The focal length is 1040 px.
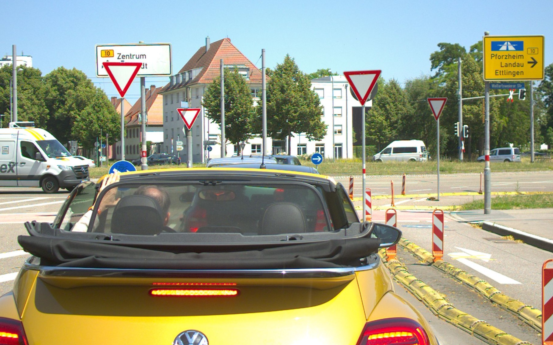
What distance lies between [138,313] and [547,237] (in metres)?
15.7

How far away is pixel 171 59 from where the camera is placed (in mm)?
25551

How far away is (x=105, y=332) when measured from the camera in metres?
3.40

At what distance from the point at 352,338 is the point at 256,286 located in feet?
1.19

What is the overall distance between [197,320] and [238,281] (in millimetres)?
241

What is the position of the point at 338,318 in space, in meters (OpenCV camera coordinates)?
(0.21, 0.49, 3.51)

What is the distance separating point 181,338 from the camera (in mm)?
3396

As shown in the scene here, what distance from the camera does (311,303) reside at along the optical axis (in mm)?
3498

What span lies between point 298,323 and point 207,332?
0.99 feet

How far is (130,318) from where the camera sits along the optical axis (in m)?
3.44

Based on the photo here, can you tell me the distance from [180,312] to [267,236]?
121 centimetres

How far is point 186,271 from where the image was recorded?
3664 millimetres

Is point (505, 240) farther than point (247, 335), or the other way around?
point (505, 240)

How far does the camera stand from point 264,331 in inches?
134

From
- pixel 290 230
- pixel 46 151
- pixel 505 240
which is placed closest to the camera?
pixel 290 230

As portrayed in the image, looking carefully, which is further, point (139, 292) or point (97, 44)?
point (97, 44)

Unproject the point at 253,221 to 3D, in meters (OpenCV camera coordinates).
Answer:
(-0.11, 0.22, 4.65)

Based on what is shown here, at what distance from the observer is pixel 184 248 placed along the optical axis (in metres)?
3.92

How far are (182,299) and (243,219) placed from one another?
1.29 metres

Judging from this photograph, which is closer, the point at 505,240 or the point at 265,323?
the point at 265,323

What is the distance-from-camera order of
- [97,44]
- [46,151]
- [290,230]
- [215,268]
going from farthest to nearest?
[46,151], [97,44], [290,230], [215,268]

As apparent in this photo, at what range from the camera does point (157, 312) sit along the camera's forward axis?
345 centimetres

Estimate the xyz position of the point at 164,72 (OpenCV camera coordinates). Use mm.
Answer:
(-2732, -2425, 25543)
